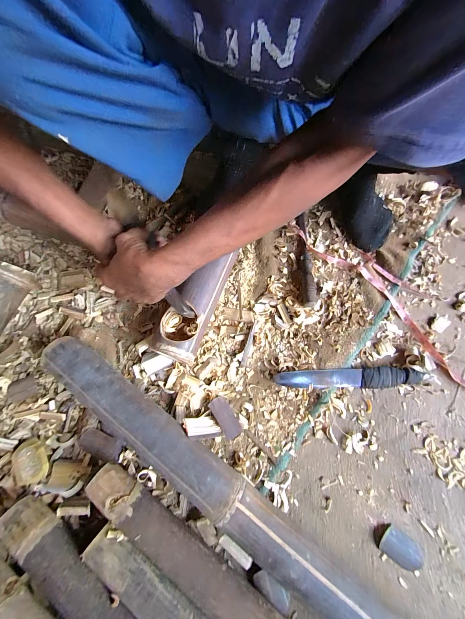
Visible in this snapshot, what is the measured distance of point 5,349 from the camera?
485mm

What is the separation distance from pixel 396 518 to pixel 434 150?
0.509m

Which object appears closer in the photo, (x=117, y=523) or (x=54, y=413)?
(x=117, y=523)

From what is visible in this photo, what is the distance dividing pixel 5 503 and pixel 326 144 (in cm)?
67.2

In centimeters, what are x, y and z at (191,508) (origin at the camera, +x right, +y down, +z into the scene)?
(-6.7, 32.7, 40.5)

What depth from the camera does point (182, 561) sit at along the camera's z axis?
33.7 cm

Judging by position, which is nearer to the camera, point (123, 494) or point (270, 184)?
point (270, 184)

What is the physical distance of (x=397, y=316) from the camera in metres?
0.478

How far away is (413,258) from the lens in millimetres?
503

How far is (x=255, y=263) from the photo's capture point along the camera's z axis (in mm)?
524

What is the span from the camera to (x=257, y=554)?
328 millimetres

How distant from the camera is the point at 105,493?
35.6cm

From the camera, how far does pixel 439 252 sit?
19.98 inches

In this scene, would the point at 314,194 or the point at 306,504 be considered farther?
the point at 306,504

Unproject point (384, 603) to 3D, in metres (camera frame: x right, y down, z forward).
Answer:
(0.203, 0.392, 0.328)

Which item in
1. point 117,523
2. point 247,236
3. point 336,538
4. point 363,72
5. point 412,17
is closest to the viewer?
point 412,17

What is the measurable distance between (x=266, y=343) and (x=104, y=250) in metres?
0.315

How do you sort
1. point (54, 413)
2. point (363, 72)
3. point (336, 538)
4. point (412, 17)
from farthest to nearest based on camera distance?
point (54, 413)
point (336, 538)
point (363, 72)
point (412, 17)

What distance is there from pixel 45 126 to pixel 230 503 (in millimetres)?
461

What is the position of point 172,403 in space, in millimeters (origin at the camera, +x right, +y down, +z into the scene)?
(-109, 171, 448)

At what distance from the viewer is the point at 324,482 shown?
16.18 inches

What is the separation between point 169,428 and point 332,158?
15.90 inches

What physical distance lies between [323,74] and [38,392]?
599 millimetres
